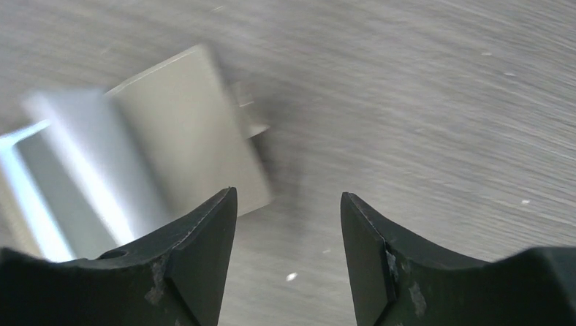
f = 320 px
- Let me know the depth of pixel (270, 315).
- The camera is 8.5 in from pixel (270, 315).
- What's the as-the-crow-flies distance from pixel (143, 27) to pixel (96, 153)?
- Straight line: 3.4 in.
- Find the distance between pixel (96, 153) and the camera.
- It's 7.3 in away.
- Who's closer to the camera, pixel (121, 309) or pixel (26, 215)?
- Looks like pixel (121, 309).
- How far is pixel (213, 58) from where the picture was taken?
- 8.2 in from the camera.
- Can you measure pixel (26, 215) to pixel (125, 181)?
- Close to 2.8 in.
